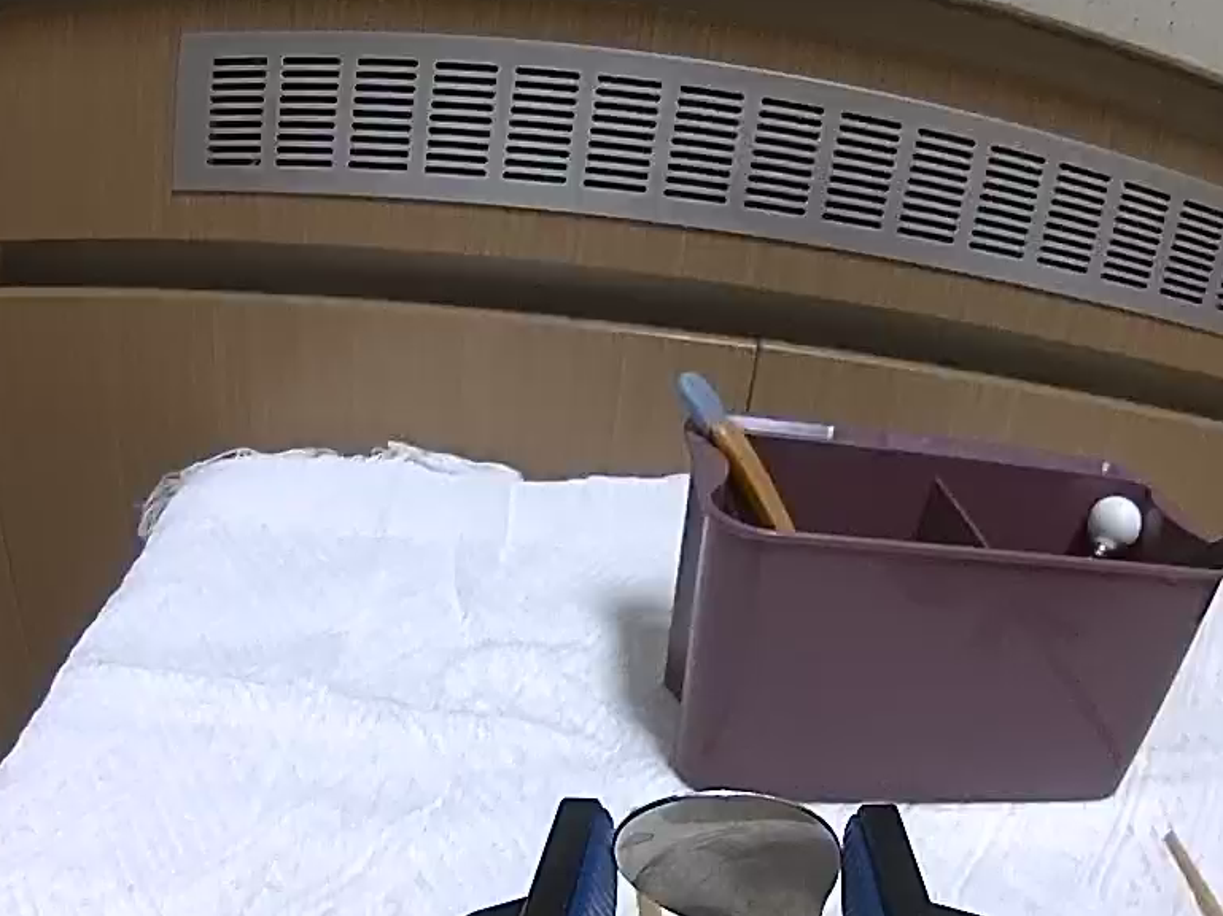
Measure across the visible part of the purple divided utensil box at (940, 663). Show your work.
Actual span ≈ 13.4 cm
Edges: (928, 798), (962, 442)
Span in pixels = √((962 - 928)² + (798 - 442)²) = 358 px
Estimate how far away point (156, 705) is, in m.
0.315
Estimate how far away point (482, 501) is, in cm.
47.3
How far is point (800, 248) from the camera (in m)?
0.458
